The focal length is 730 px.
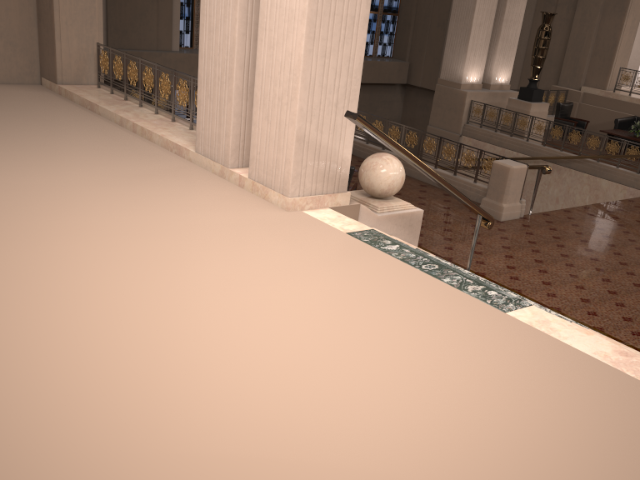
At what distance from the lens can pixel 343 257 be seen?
232 inches

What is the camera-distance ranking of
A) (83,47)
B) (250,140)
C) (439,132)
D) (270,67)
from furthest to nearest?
(439,132), (83,47), (250,140), (270,67)

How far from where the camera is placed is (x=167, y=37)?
19877 mm

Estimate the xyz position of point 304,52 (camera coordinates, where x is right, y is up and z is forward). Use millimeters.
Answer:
(-128, 1573, 6475)

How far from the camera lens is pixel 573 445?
3.64 meters

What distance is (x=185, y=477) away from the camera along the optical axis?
3.07 meters

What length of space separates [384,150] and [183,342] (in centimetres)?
975

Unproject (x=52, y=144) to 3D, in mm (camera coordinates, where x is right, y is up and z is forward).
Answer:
(-2910, 1019, 8239)

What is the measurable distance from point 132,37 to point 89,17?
8541mm

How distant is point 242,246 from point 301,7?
6.86 ft

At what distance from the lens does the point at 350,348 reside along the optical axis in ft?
14.4

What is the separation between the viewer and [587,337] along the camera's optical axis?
4.93m

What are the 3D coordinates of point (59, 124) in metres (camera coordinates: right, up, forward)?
(-3.15, 1.37, 9.20)

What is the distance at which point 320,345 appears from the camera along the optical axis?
439 centimetres

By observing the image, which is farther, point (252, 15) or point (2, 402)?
point (252, 15)

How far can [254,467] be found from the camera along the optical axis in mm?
3185

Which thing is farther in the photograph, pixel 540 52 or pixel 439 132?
pixel 439 132

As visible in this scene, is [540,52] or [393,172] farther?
[540,52]

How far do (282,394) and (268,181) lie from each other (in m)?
3.57

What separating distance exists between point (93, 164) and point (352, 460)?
5298 millimetres

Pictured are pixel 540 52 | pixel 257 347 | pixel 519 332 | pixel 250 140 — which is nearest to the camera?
pixel 257 347

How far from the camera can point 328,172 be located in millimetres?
7065

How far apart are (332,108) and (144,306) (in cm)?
299
